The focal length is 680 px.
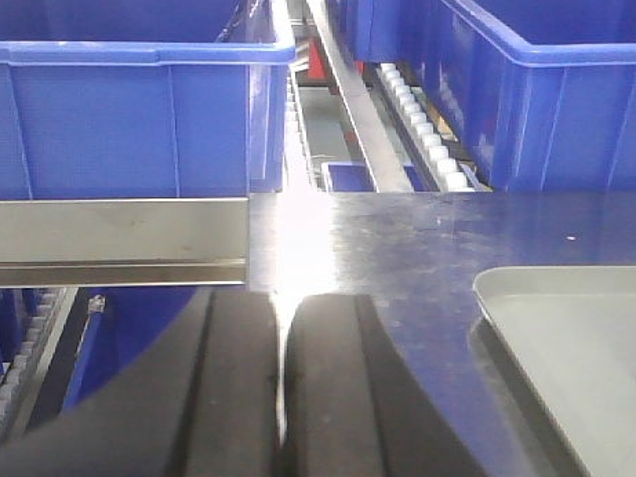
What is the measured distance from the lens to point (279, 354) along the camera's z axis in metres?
0.105

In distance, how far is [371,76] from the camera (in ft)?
3.547

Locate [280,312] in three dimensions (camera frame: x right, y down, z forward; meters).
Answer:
(-0.025, 0.048, 0.453)

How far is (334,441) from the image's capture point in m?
0.081

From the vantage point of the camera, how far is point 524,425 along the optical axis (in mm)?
355

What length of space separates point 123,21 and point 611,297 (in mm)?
771

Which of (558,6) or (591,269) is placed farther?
(558,6)

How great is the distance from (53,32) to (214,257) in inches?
20.65

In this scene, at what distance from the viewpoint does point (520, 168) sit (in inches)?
25.64

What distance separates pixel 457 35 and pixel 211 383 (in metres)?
0.753

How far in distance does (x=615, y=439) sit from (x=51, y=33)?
2.935 feet

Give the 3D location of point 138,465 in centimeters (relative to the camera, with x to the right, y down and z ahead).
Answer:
(-1.8, 2.2, 6.8)

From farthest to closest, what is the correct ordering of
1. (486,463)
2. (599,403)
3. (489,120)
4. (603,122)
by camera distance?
1. (489,120)
2. (603,122)
3. (599,403)
4. (486,463)

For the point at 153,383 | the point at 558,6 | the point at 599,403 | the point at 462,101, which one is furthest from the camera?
the point at 558,6

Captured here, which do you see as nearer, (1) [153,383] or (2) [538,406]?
(1) [153,383]

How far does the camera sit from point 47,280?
25.25 inches

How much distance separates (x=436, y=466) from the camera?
0.078m

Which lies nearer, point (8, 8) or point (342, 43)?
point (8, 8)

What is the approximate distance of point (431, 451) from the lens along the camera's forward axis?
80 mm

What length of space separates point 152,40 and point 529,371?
30.74 inches

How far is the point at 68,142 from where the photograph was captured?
587 millimetres

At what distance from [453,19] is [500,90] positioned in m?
0.180

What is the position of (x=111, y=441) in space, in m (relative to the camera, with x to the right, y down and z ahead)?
(-0.022, 0.021, 0.073)
